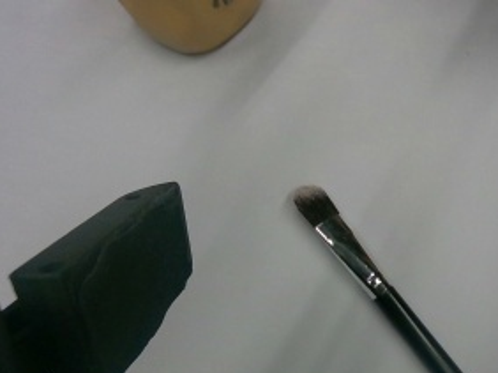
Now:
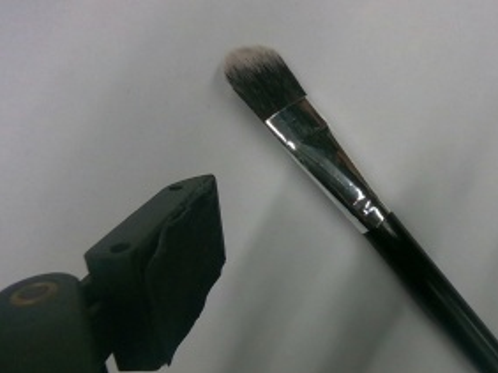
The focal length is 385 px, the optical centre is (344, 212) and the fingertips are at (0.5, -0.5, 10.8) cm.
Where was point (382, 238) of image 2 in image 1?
[386, 302]
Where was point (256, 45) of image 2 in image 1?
[312, 184]
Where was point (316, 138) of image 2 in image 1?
[345, 239]
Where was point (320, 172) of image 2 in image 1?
[347, 258]
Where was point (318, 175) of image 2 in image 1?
[346, 260]
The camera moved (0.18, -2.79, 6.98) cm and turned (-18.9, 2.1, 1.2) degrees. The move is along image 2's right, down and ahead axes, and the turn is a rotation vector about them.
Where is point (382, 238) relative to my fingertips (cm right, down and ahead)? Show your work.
Match in image 1: (386, 302)
Lens distortion: small
With the camera's turn undone = (386, 302) rotated by (18.9, -2.1, -1.2) degrees = (371, 172)
Parallax in y = 172 - 238 = -66 px
Pixels from centre = 172 - 212 = -40 px
Depth = (focal length * move down - pixels from centre * move ahead) / parallax = (385 * (-2.79) - (-40) * 6.98) / (-66) = (-1074.15 - (-279.2)) / (-66) = -794.95 / (-66) = 12.0 cm
Right of the camera = (x - centre x) * depth / focal length = (382 - 344) * 12.0 / 385 = 1.2 cm
Down from the camera = (y - centre y) * depth / focal length = (238 - 212) * 12.0 / 385 = 0.8 cm
From the fingertips = (right, down, depth) - fingertips = (1.2, 0.8, 12.0) - (0.5, -0.5, 10.8) = (0.7, 1.3, 1.2) cm
If I closed now, would that point be between the fingertips? maybe
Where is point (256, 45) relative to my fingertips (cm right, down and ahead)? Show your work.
Match in image 1: (312, 184)
Lens distortion: small
With the camera's turn undone = (312, 184) rotated by (18.9, -2.1, -1.2) degrees = (292, 49)
Parallax in x = 292 - 256 = 36 px
Pixels from centre = 292 - 344 = -52 px
Depth = (focal length * move right - pixels from centre * move ahead) / parallax = (385 * 0.18 - (-52) * 6.98) / 36 = (69.3 - (-362.96)) / 36 = 432.26 / 36 = 12.0 cm
Right of the camera = (x - centre x) * depth / focal length = (256 - 344) * 12.0 / 385 = -2.7 cm
Down from the camera = (y - centre y) * depth / focal length = (45 - 212) * 12.0 / 385 = -5.2 cm
From the fingertips = (right, down, depth) - fingertips = (-2.7, -5.2, 12.0) - (0.5, -0.5, 10.8) = (-3.2, -4.7, 1.2) cm
If I closed now, would that point be between the fingertips? no
